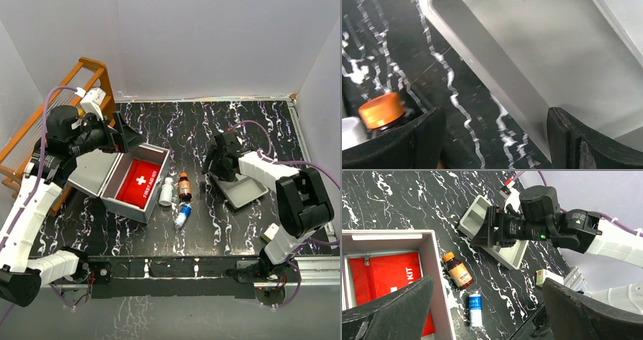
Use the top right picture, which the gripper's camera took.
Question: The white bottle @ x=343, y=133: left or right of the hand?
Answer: Measured against the claw, the white bottle @ x=343, y=133 lies left.

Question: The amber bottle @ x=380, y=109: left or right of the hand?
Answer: Measured against the claw, the amber bottle @ x=380, y=109 lies left.

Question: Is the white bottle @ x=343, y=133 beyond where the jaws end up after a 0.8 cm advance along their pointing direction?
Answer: Yes.

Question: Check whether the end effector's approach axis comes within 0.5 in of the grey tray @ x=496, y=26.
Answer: No.

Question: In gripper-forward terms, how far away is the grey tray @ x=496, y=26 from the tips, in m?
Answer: The forward distance from the fingertips along the tool axis to the grey tray @ x=496, y=26 is 0.048 m.

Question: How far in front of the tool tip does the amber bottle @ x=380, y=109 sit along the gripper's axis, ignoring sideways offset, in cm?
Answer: The fingertips would come level with the amber bottle @ x=380, y=109 after a forward move of 1.9 cm.

